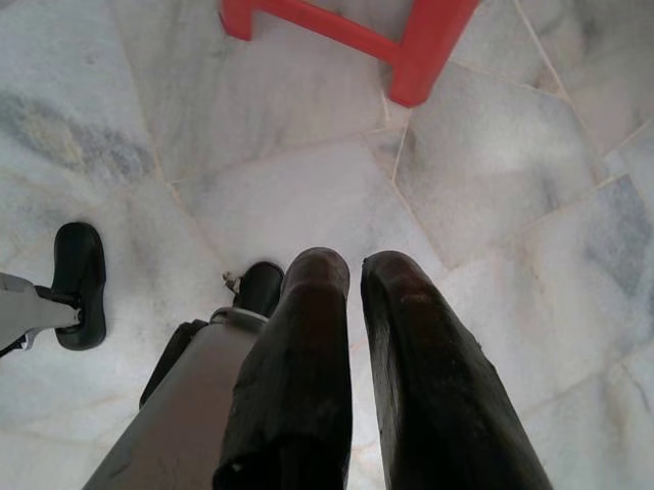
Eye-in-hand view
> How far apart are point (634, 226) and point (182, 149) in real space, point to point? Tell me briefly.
roughly 0.737 m
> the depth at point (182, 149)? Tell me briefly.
0.628 m, roughly.
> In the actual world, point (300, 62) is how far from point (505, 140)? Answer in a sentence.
It comes to 0.343 m.
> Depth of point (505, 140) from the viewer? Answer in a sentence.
The camera is 0.658 m from point (505, 140).
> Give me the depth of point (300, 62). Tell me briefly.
Somewhere near 0.628 m.
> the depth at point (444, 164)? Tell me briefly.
About 0.655 m from the camera.
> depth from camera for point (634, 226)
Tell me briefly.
0.682 m from the camera.
